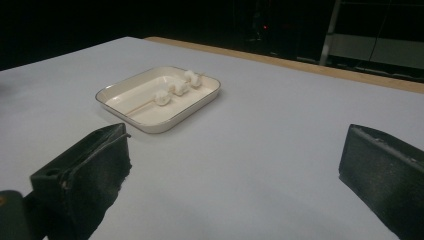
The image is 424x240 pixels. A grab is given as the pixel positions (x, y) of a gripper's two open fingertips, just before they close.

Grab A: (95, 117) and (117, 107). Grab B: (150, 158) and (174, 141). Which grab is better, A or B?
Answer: A

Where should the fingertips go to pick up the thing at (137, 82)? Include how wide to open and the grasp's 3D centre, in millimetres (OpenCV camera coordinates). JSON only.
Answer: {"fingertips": [[201, 91], [230, 92]], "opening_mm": 46, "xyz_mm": [7, -44, 343]}

